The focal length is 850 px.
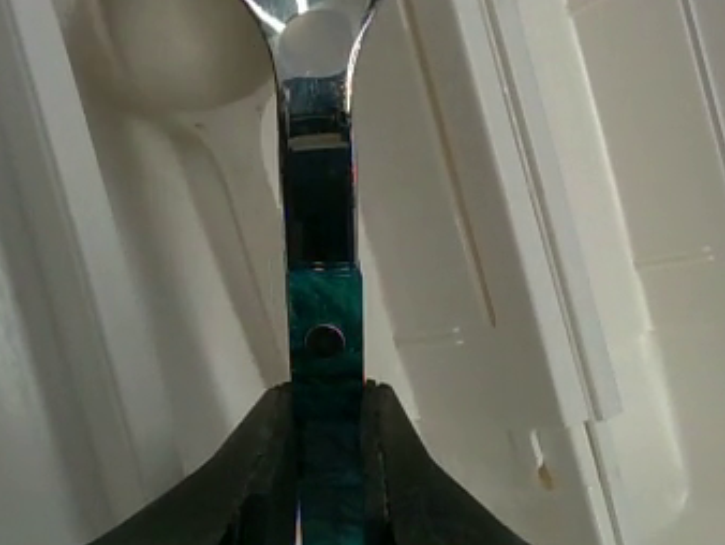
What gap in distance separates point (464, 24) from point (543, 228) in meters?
0.047

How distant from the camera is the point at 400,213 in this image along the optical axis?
0.214 metres

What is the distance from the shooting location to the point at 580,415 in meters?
0.185

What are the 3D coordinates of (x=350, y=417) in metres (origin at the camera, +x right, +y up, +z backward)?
(-0.002, -0.022, -0.130)

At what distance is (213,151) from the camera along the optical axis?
0.213 m

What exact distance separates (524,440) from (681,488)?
0.362ft

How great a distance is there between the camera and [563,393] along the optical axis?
7.21 inches

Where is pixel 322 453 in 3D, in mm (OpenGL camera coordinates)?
(-6, -28, -129)

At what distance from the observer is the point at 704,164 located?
250 millimetres

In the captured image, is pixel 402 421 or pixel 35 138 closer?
pixel 402 421

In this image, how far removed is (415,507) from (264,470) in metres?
0.022

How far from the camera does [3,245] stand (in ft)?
0.617

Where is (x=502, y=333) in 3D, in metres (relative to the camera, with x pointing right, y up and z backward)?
(0.032, -0.014, -0.191)

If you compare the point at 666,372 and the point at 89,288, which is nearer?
the point at 89,288

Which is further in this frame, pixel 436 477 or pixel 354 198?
pixel 354 198

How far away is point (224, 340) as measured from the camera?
0.681ft

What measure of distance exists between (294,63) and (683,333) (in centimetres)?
18.8

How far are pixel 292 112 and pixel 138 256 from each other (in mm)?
86

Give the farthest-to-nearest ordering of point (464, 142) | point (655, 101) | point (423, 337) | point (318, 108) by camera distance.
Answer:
point (655, 101)
point (423, 337)
point (464, 142)
point (318, 108)

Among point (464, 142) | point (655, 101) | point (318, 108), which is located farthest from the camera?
point (655, 101)

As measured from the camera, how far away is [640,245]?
0.275m

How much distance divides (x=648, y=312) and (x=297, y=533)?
0.603 feet

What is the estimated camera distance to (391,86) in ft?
0.674
